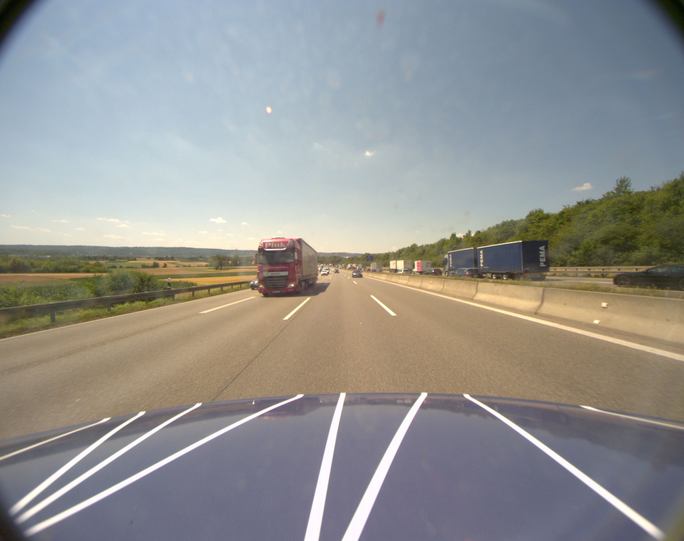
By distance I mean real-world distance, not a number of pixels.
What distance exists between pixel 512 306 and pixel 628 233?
40.1 metres

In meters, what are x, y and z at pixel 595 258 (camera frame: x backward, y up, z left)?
(-34.25, 2.13, -35.97)

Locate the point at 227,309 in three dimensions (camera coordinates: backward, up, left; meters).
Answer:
(-11.21, -1.71, 5.41)

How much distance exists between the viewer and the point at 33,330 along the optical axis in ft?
25.2

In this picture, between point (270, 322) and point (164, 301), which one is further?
point (164, 301)

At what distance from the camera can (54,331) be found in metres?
7.83

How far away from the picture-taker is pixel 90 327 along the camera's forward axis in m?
8.43

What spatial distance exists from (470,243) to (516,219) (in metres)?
16.2

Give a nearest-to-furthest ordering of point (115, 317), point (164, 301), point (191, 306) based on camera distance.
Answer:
point (115, 317) < point (191, 306) < point (164, 301)

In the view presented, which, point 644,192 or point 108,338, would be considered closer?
point 108,338

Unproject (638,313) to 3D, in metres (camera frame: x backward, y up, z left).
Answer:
(-4.85, -0.80, -5.95)

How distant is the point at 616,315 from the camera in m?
5.22

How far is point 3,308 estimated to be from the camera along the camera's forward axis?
31.3 feet

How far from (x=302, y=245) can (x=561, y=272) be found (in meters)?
31.0

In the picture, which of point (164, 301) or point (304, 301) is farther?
point (164, 301)

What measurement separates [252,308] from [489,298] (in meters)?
10.4

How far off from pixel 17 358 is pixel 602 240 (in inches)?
2085

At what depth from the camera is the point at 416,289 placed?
17.7 m

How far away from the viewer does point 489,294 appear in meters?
9.79

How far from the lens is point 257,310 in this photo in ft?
35.2

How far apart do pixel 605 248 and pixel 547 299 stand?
4073 centimetres

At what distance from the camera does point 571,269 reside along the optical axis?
32652 mm

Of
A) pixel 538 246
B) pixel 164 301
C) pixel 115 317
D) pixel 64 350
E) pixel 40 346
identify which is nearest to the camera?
pixel 64 350
